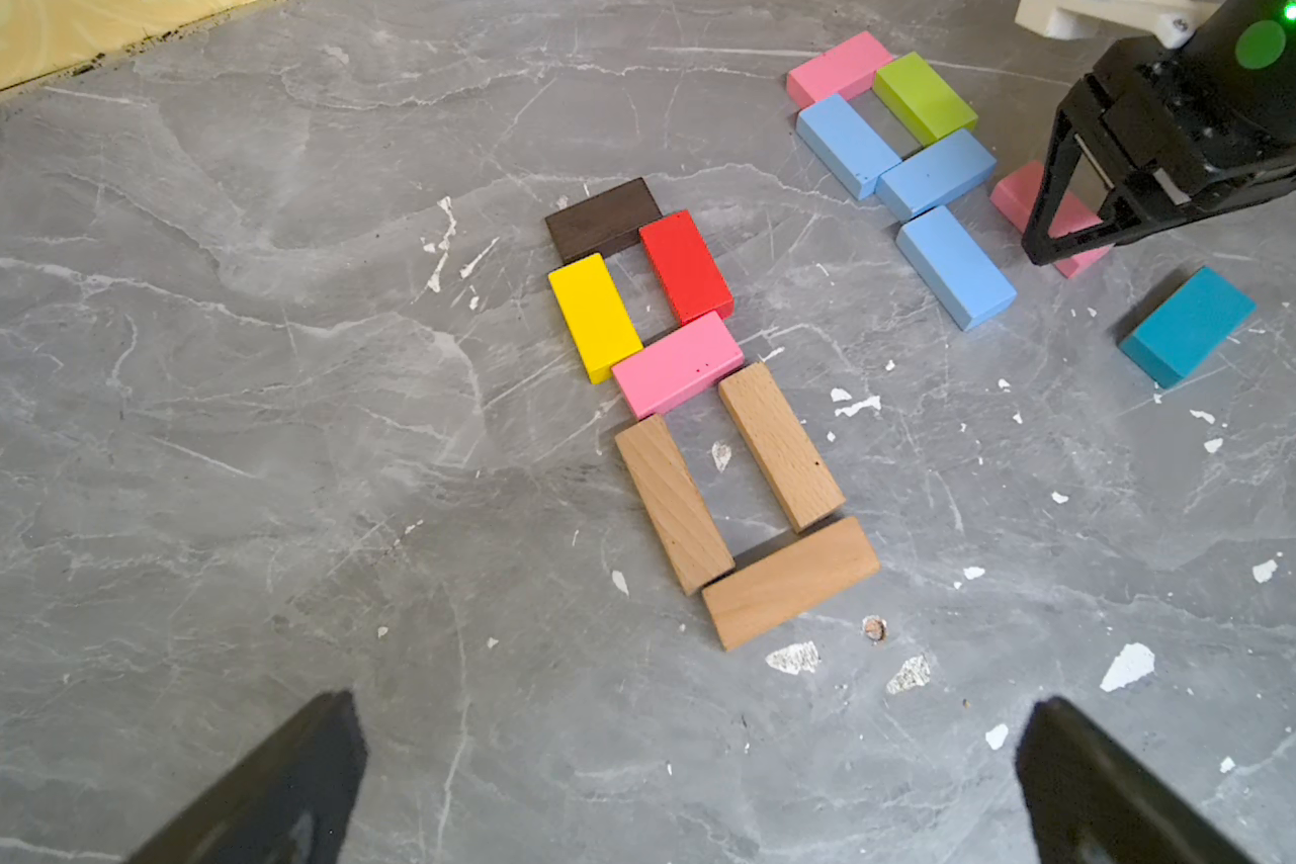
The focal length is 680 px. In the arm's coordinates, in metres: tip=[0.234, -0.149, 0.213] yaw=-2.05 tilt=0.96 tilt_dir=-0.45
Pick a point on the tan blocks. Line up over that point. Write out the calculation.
Tan blocks: at (782, 460)
Going straight down, the gripper lands at: (694, 730)
Offset right in the image ≈ 0.041 m
Offset up in the image ≈ 0.103 m
Image right, in the arm's axes = (cos(yaw), sin(yaw)) = (cos(-2.05), sin(-2.05)) = (-0.461, -0.887)
Image up, in the arm's axes = (-sin(yaw), cos(yaw)) = (0.887, -0.461)
Move = offset right · image right + offset up · image up = 0.041 · (-0.461, -0.887) + 0.103 · (0.887, -0.461) = (0.072, -0.084) m
Target = tip + move = (0.234, -0.149) + (0.072, -0.084) = (0.306, -0.233) m
Length of the move = √(0.072² + (-0.084)²) = 0.111 m
Already lined up (within 0.02 m)? 0.111 ≥ 0.02, so no
